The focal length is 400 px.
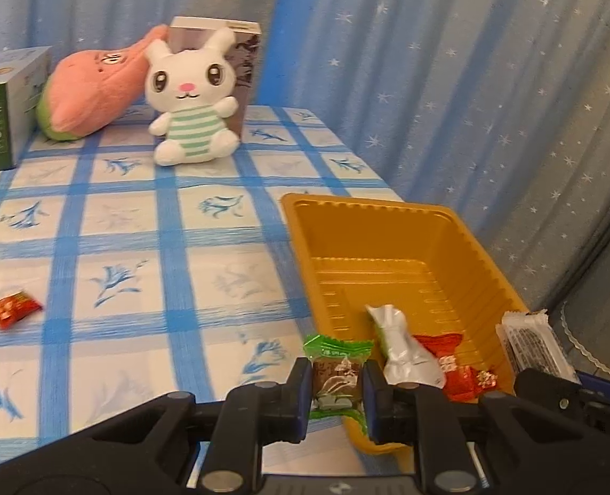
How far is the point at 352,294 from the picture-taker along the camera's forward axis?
40.8 cm

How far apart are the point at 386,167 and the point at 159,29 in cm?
60.1

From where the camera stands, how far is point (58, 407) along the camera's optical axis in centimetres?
24.3

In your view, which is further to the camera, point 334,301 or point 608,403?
point 334,301

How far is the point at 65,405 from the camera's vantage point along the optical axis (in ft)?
0.804

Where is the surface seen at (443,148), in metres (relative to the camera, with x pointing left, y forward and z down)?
(-0.334, 0.919, -0.247)

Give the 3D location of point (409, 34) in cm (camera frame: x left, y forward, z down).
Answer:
(-21.0, 73.8, -45.4)

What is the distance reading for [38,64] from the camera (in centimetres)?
50.7

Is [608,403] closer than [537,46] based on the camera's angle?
Yes

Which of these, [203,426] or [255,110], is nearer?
[203,426]

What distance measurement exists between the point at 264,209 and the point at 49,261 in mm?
261

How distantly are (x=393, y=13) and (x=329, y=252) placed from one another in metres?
0.562

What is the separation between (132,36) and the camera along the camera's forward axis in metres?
0.704

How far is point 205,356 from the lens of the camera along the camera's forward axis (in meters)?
0.314

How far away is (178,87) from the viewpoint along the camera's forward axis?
0.477 m

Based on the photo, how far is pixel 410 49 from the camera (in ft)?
2.491

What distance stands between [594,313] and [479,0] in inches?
37.57

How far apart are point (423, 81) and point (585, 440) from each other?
0.859 m

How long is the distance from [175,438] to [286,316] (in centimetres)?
29.2

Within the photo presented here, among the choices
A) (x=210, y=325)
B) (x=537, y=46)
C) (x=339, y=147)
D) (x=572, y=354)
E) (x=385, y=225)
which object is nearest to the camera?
(x=210, y=325)

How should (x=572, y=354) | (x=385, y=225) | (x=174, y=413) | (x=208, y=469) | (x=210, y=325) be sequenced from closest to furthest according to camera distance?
(x=208, y=469) → (x=174, y=413) → (x=210, y=325) → (x=385, y=225) → (x=572, y=354)

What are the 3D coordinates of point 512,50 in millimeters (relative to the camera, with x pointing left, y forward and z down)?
(-479, 774, -481)

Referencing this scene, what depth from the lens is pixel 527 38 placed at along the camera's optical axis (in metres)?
0.754
